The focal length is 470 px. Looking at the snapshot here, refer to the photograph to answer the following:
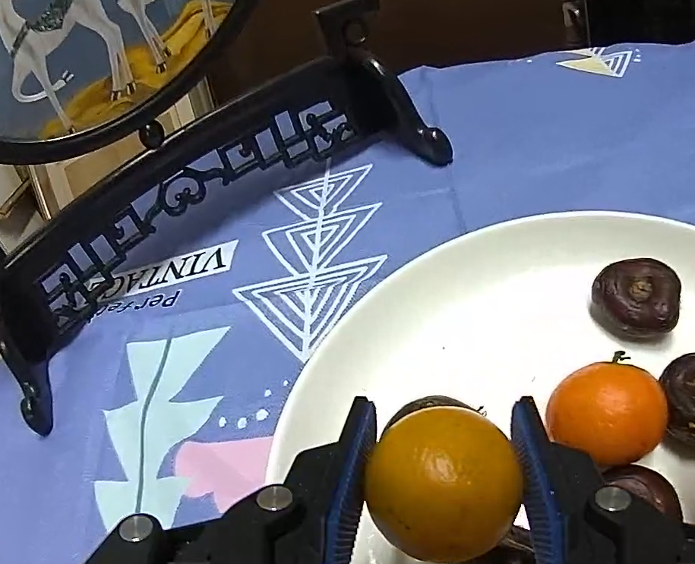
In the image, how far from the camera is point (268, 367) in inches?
10.06

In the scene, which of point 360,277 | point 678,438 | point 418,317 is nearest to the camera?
point 678,438

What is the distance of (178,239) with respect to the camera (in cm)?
37.1

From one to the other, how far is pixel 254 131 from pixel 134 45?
0.394ft

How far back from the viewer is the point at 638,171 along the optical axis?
272 mm

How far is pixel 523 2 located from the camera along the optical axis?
848mm

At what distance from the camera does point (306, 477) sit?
0.297 ft

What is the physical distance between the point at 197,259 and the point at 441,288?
219mm

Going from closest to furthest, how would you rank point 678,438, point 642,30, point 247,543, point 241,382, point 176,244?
point 247,543 < point 678,438 < point 241,382 < point 176,244 < point 642,30

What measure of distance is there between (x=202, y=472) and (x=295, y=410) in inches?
3.07

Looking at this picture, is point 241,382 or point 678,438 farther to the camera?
point 241,382

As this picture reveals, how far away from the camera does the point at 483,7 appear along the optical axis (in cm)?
87.3

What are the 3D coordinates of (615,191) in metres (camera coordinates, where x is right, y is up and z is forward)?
(0.174, 0.062, 0.267)

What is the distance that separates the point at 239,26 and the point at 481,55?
81.9 cm

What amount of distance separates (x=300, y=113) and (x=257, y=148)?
45 mm

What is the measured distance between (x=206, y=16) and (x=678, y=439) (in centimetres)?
36.9

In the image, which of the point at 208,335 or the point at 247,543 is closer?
the point at 247,543

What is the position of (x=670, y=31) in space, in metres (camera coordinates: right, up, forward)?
(0.683, 0.580, 0.745)

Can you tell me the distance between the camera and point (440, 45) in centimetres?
94.3

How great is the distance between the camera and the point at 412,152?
1.245 ft

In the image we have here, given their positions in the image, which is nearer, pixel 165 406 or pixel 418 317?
pixel 418 317

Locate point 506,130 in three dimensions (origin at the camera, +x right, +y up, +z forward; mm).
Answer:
(128, 129, 359)

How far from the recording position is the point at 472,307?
0.220 metres
